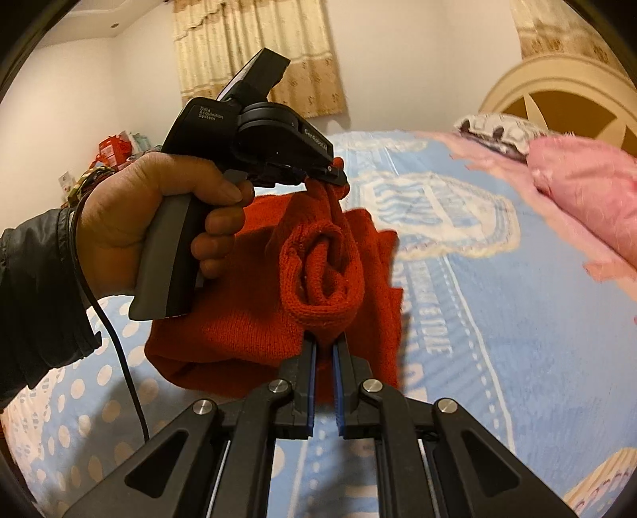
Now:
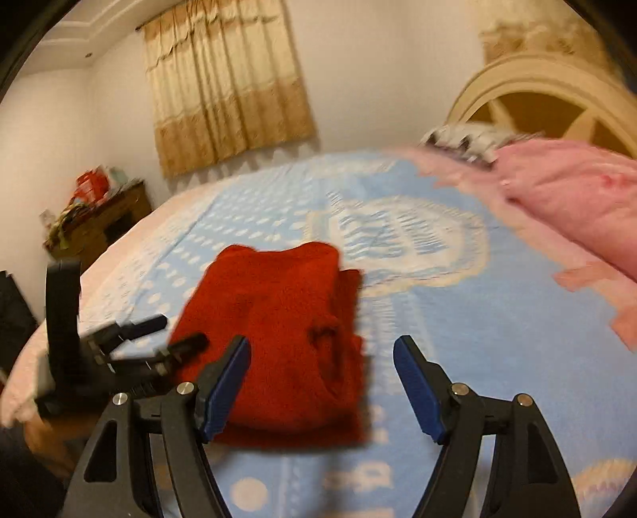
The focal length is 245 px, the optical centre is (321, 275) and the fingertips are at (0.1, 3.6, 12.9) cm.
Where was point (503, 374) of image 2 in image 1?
[535, 345]
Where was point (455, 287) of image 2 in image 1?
[489, 260]
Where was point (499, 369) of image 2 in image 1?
[532, 340]
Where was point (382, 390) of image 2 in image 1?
[420, 348]
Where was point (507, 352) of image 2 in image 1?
[539, 326]
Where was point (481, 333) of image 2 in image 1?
[514, 305]
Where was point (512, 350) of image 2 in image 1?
[543, 326]
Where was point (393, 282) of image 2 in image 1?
[429, 248]
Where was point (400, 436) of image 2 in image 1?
[438, 393]
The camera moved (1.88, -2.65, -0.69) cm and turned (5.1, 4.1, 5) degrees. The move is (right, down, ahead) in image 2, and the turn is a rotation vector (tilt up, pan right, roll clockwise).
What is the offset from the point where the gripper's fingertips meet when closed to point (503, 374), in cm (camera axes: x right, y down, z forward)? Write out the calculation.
In image 1: (535, 345)
Lens distortion: too large to triangulate
Depth ≈ 14.0 cm
Right of the camera ≈ 14.2 cm
Down from the camera ≈ 7.8 cm
Offset = (right, down, depth) − fingertips = (14.2, 7.8, 14.0) − (0.1, 3.6, 12.9) = (14.1, 4.2, 1.1) cm
Would the fingertips close on that exact spot? no
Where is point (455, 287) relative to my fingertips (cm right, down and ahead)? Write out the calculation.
In image 1: (489, 260)
Lens distortion: too large to triangulate
Depth ≈ 25.3 cm
Right of the camera ≈ 15.5 cm
Down from the camera ≈ 1.4 cm
Offset = (right, down, depth) − fingertips = (15.5, 1.4, 25.3) − (0.1, 3.6, 12.9) = (15.4, -2.2, 12.4) cm
Would the fingertips close on that exact spot? no
